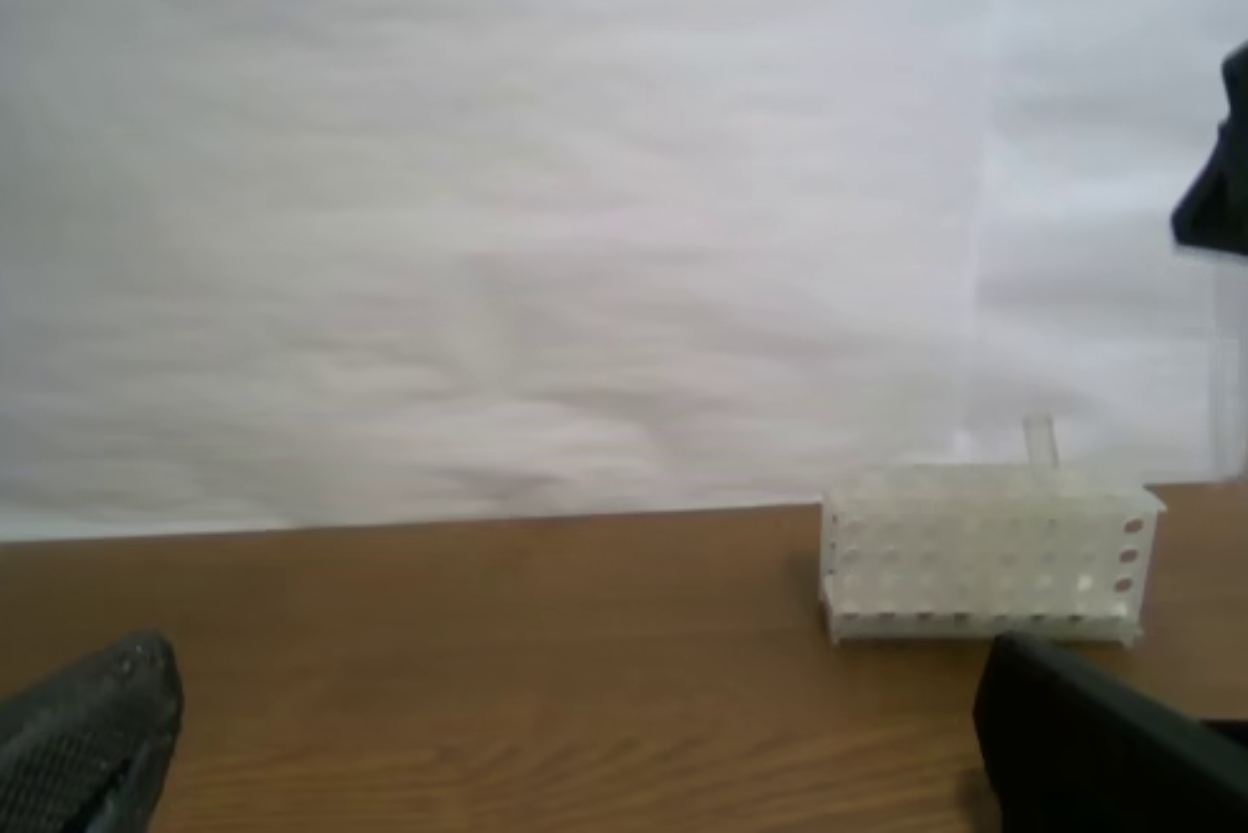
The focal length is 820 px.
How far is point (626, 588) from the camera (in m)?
0.578
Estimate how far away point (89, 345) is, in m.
0.666
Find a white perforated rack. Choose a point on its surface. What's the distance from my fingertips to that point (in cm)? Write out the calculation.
Where the fingertips would meet: at (573, 683), depth ~ 9.6 cm
White perforated rack: at (970, 550), depth ~ 48.6 cm
Ahead = object depth - fingertip depth = 48.6 - 9.6 = 39.0 cm
Right of the fingertips ~ 23.8 cm
Down from the fingertips ~ 6.6 cm
Distance = sqrt(ahead**2 + right**2 + down**2) = sqrt(39.0**2 + 23.8**2 + 6.6**2) = 46.2 cm
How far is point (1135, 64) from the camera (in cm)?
57.9
